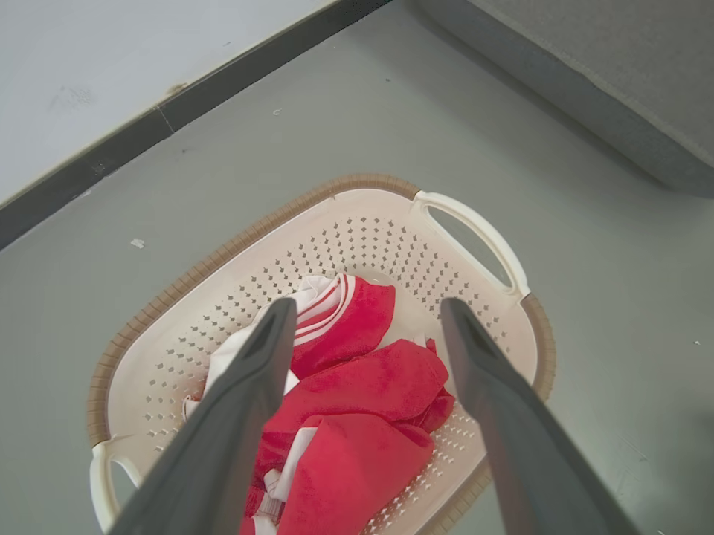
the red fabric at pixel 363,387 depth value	30.9cm
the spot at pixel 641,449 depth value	34.2cm
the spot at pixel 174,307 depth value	26.8cm
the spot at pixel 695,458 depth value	33.9cm
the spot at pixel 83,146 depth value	43.9cm
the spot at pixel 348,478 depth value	24.6cm
